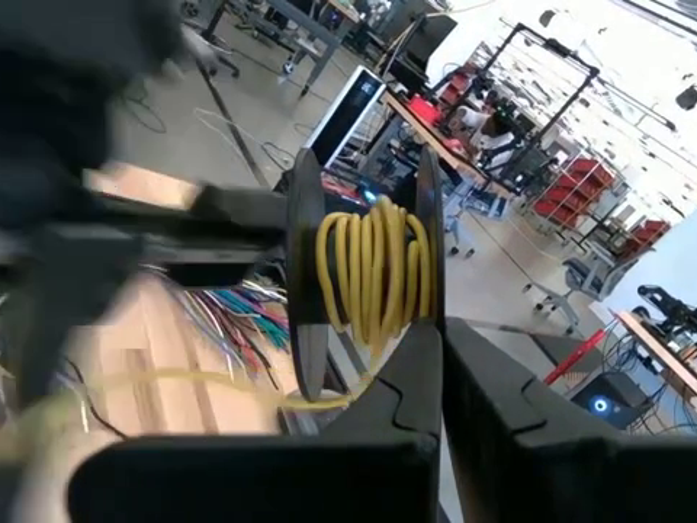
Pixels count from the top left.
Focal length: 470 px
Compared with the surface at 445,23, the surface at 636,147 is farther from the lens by 0.6 m.
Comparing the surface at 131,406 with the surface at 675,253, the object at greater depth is the surface at 675,253.
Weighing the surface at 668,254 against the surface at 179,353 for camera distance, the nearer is the surface at 179,353.
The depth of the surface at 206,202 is 0.2 m.
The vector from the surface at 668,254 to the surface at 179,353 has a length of 4.5 m.
